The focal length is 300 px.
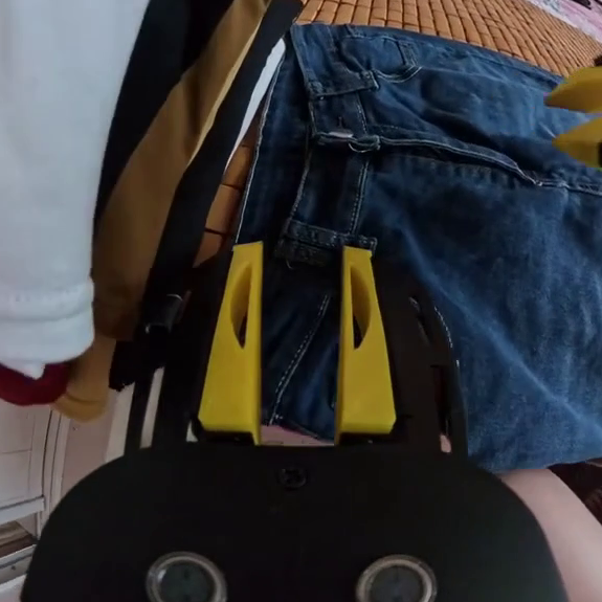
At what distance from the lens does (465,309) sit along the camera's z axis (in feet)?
0.54

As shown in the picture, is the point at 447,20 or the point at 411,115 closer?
the point at 411,115

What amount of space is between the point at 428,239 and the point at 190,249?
144mm

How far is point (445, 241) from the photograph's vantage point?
175mm

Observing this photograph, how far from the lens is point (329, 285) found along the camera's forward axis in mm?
169

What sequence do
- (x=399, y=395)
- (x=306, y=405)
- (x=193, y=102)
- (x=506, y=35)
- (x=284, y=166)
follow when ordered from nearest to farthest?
(x=399, y=395) → (x=193, y=102) → (x=306, y=405) → (x=284, y=166) → (x=506, y=35)

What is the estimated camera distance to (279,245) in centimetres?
17.7

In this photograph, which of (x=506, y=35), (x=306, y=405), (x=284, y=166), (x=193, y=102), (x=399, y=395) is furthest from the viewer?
(x=506, y=35)

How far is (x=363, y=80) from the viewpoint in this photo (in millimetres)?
201

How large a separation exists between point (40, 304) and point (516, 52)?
55.7 centimetres

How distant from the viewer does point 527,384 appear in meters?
0.15

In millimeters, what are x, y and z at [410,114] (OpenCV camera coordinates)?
(89, -145, 193)

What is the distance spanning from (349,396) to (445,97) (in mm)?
262

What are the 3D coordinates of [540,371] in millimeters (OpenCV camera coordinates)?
(159, 55, 159)

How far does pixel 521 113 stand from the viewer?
0.19 m

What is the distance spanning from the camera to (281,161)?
19.9 cm

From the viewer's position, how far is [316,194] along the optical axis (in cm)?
18.3

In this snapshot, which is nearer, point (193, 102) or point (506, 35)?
point (193, 102)

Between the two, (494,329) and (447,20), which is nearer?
(494,329)

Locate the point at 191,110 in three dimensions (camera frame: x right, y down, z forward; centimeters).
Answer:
(-4.8, -7.9, 10.2)

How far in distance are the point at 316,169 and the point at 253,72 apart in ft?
0.25

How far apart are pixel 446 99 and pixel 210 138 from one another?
0.21 m

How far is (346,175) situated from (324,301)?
0.09 metres
